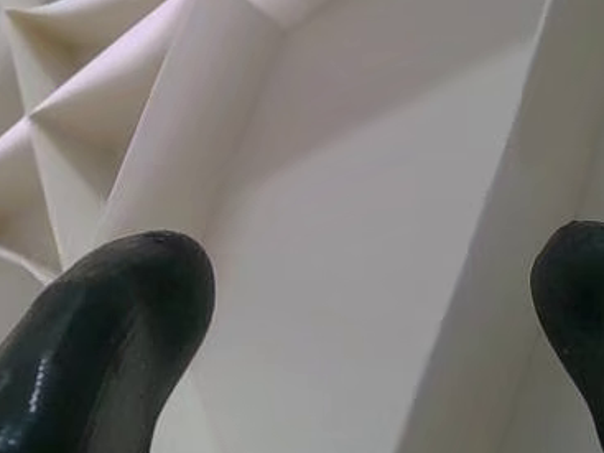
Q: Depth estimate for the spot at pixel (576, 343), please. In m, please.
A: approx. 0.087 metres
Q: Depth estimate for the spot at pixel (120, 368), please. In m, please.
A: approx. 0.067 metres
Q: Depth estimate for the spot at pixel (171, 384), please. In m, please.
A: approx. 0.092 metres
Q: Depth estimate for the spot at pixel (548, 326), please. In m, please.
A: approx. 0.097 metres
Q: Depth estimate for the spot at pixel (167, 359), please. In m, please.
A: approx. 0.086 metres
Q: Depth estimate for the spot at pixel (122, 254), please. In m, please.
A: approx. 0.084 metres
